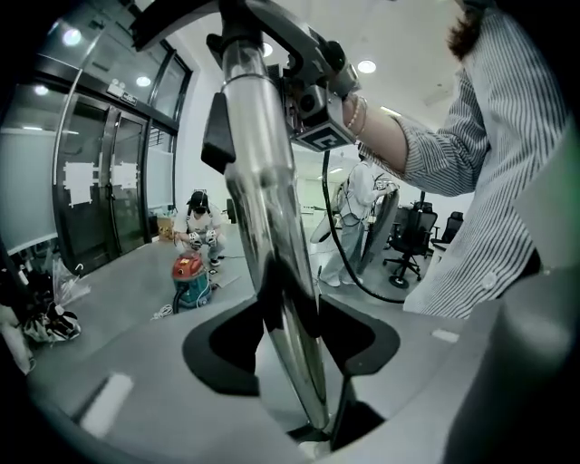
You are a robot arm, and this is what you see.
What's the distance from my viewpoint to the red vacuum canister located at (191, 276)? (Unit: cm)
91.0
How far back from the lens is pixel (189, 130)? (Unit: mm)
2490
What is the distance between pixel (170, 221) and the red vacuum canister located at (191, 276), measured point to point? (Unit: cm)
218.9
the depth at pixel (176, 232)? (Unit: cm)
127.6
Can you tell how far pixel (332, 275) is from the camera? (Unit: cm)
157.1
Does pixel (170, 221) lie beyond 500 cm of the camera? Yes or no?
no
